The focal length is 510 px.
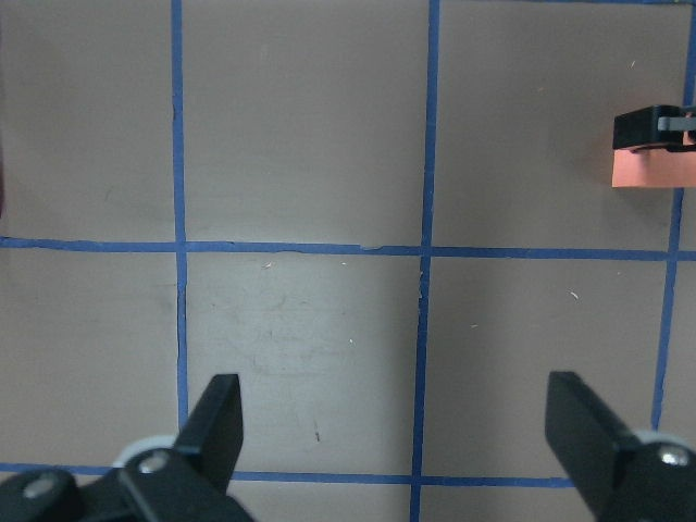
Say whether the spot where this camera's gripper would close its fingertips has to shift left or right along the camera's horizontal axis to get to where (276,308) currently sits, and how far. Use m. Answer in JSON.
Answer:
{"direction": "left", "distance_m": 0.091}

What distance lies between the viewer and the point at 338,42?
0.47m

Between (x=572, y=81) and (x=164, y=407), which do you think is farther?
(x=164, y=407)

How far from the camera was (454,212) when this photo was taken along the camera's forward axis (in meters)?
0.49

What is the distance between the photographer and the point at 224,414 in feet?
0.42

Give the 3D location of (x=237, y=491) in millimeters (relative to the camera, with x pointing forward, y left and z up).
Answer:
(526, 124, -240)

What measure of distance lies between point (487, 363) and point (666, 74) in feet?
1.05

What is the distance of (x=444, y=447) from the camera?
51.7 centimetres

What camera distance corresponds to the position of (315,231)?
493 mm

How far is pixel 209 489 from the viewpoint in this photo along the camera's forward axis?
3.36 inches

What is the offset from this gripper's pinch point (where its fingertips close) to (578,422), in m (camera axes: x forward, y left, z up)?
(-0.037, -0.042, -0.001)

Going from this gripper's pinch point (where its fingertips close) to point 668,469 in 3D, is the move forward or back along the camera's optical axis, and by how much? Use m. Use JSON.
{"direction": "back", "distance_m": 0.066}

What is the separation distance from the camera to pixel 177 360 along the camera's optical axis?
51.0cm

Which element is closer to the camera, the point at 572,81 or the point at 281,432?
the point at 572,81

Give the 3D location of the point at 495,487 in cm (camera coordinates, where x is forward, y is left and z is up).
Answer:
(52.2, -14.2, -23.5)

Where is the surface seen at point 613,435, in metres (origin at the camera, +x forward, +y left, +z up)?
(0.108, -0.055, -0.038)

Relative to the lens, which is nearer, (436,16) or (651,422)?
(436,16)

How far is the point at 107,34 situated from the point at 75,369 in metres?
0.33

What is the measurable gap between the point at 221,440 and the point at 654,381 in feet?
1.68

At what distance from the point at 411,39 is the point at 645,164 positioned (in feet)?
0.77

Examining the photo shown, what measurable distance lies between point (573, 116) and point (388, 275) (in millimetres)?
229

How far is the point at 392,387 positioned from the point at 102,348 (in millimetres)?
293

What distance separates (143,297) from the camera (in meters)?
0.50

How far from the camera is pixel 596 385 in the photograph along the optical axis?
0.51m

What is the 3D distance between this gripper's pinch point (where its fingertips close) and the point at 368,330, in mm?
346
